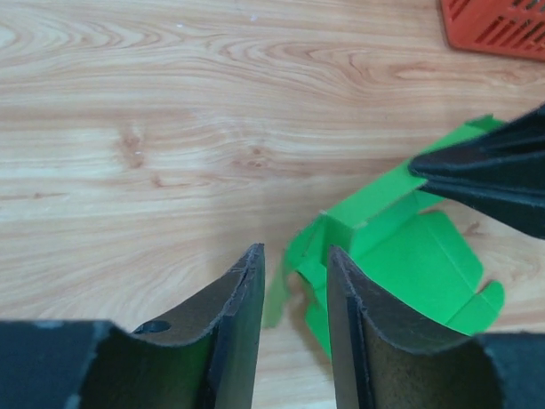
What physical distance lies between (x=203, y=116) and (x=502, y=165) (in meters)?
0.214

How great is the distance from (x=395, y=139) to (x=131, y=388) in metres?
0.325

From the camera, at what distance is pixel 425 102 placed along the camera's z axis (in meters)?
0.350

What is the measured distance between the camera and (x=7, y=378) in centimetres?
3.2

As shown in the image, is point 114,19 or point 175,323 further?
point 114,19

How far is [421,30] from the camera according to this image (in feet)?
1.235

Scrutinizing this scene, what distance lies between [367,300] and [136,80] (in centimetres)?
27.4

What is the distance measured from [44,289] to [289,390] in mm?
170

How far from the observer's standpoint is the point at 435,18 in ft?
1.263

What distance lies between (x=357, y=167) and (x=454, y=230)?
96 mm

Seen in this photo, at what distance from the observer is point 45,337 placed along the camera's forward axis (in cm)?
3.4

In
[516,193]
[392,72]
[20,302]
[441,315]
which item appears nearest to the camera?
[516,193]

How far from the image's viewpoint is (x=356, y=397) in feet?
0.236

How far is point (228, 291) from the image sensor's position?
98mm

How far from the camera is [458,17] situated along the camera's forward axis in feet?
1.133

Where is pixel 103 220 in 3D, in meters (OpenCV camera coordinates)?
(-0.114, 0.011, 0.268)

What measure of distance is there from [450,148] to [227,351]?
0.184 m

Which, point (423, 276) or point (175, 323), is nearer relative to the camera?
point (175, 323)

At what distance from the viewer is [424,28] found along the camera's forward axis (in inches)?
14.89

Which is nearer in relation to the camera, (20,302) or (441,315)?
(20,302)

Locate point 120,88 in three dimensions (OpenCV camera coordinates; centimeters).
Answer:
(-11.5, -8.8, 29.9)

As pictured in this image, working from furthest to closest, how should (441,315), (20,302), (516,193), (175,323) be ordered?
(441,315) > (20,302) > (516,193) > (175,323)

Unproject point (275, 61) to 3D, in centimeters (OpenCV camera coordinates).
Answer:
(0.3, -12.3, 33.2)
